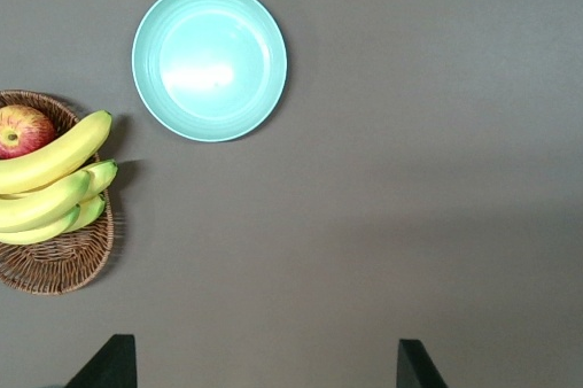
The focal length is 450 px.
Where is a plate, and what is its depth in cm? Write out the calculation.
Pixel: (208, 55)
Edge pixels: (132, 61), (286, 61)
Apparent size = 286 - 132 = 154 px
Real size ≈ 19.7 cm
Distance = focal length * real size / apparent size = 450 * 19.7 / 154 = 57.6 cm
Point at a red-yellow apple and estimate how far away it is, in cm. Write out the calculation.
Pixel: (17, 130)
Edge pixels: (10, 105), (26, 153)
Apparent size = sqrt((26 - 10)^2 + (153 - 105)^2) = 51 px
Real size ≈ 6.1 cm
Distance = focal length * real size / apparent size = 450 * 6.1 / 51 = 53.8 cm
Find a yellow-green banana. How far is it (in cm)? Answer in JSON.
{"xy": [28, 172], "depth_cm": 52.2}
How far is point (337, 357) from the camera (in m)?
0.668
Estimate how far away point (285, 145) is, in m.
0.609
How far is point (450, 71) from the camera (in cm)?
59.3
